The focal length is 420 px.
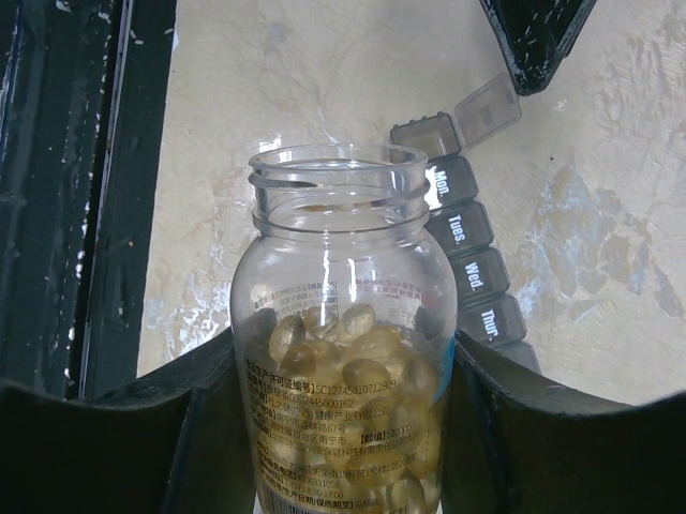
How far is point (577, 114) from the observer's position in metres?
0.272

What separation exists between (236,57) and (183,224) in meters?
0.117

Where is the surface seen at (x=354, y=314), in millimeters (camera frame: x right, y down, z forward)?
(0, 9, 77)

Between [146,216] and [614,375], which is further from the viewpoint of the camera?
[146,216]

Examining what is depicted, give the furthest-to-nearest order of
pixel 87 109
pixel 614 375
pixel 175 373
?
pixel 87 109, pixel 614 375, pixel 175 373

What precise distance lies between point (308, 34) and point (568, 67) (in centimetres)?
17.4

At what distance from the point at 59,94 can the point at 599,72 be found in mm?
357

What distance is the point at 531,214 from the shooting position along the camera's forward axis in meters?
0.265

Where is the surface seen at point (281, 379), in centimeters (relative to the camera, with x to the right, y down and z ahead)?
(-1.3, 2.2, 8.0)

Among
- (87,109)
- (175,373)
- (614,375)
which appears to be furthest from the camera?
(87,109)

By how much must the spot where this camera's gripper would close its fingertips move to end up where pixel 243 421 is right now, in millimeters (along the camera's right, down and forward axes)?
(-25, 21, -47)

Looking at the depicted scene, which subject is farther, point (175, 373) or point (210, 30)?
point (210, 30)

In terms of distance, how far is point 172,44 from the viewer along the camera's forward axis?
0.939ft

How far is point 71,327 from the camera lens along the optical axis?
0.261 metres

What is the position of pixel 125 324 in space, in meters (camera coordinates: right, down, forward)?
(-0.150, 0.041, 0.279)

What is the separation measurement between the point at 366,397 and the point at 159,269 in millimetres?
226

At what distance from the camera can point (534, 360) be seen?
0.770 ft

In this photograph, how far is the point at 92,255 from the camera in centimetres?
27.0

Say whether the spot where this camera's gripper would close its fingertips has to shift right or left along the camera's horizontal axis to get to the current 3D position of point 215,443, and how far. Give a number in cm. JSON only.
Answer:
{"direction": "left", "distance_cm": 2.5}

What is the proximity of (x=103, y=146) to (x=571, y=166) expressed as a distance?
1.002ft

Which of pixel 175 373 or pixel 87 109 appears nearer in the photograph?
pixel 175 373

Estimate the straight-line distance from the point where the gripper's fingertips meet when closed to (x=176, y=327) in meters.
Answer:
0.158

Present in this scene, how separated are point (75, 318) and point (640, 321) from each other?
1.154 ft

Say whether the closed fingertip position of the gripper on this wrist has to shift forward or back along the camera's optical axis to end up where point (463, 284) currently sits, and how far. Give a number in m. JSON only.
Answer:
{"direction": "forward", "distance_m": 0.090}

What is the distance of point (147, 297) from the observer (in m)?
0.265

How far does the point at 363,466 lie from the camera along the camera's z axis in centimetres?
8.4

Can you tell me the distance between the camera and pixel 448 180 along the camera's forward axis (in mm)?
245
